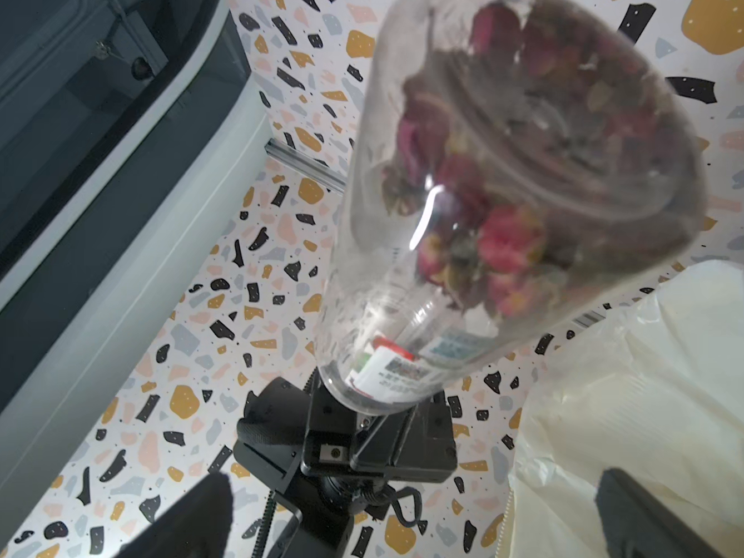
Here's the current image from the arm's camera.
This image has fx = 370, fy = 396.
How far does the arm still need to advance before the fingertips are even with the white bag at 703,393 (inches)? Say it as you would aloud. six inches
teleop check: sideways distance from claw to the white bag at 703,393 (inches)? Say it as you would aloud. right by eight inches
